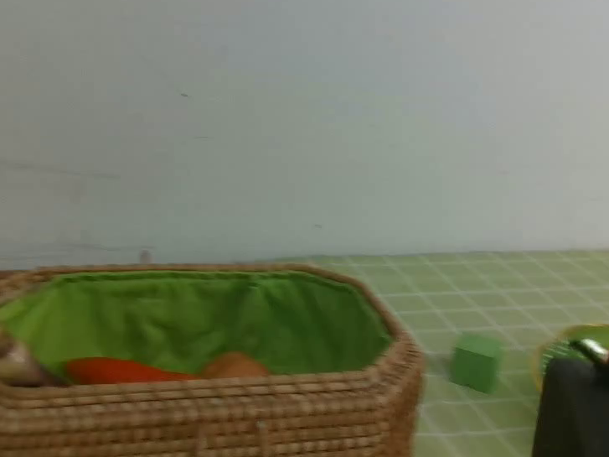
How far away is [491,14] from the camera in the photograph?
802mm

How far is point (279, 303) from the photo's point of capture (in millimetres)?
524

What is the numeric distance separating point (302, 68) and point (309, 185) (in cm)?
13.0

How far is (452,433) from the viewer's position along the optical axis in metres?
0.574

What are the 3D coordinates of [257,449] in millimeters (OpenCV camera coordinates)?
(-23, 109, 376)

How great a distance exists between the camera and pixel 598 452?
0.090m

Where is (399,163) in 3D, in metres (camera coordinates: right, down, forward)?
(0.106, -0.072, 0.847)

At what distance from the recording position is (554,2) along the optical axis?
818 millimetres

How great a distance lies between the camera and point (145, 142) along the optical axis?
752mm

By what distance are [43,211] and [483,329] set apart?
1.464ft

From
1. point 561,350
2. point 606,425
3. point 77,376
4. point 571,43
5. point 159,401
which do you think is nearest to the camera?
point 606,425

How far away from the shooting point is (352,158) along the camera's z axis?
2.716ft

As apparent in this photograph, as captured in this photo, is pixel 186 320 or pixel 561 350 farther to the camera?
pixel 561 350

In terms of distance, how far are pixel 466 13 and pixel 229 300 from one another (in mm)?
447

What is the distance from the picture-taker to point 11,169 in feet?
2.376

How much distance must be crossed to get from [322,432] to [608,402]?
0.970 feet

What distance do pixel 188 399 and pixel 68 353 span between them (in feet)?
0.461

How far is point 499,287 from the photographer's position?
83.3 centimetres

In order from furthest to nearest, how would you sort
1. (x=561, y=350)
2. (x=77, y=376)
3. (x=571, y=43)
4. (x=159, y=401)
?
1. (x=571, y=43)
2. (x=561, y=350)
3. (x=77, y=376)
4. (x=159, y=401)

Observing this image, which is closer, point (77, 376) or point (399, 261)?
point (77, 376)

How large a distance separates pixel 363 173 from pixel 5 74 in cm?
37.9

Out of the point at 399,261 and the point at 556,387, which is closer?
the point at 556,387

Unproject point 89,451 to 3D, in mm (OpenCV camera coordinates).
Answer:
(-100, 103, 353)
